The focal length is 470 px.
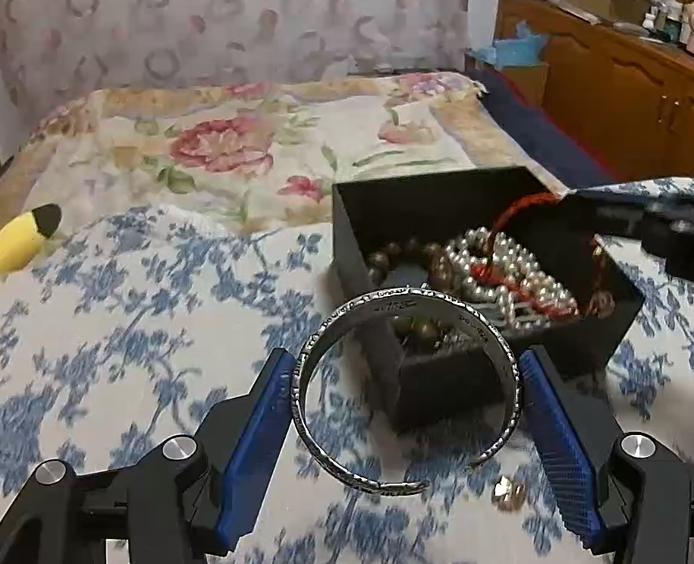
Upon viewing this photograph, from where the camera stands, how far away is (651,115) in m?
1.253

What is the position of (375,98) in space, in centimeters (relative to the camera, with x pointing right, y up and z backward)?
(7.4, 51.6, -124.7)

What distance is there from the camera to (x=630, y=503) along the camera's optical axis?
6.4cm

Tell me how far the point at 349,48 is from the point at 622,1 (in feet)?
3.954

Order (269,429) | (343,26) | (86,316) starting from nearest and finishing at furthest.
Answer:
(269,429), (86,316), (343,26)

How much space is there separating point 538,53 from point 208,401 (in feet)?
6.497

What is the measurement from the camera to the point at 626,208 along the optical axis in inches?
6.48

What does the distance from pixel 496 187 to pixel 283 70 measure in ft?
6.264

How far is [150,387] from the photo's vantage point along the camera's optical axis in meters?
0.226

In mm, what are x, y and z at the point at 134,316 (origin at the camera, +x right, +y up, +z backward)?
(-128, -23, -261)

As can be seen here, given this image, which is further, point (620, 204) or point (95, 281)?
point (95, 281)

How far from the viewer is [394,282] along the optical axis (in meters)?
0.281

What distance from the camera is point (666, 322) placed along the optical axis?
253mm

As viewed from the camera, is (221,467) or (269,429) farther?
(269,429)

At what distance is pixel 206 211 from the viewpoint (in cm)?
81.1

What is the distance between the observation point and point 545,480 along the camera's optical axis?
0.188 meters

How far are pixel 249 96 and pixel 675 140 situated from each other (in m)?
1.343

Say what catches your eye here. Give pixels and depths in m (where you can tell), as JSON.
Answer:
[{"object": "dresser", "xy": [662, 99], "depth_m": 1.190}, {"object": "black jewelry box", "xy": [570, 353], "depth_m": 0.203}, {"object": "blue-flowered cloth", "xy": [123, 329], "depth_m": 0.253}, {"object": "silver cuff bangle", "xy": [334, 453]}, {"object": "red bracelet", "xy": [501, 220]}]
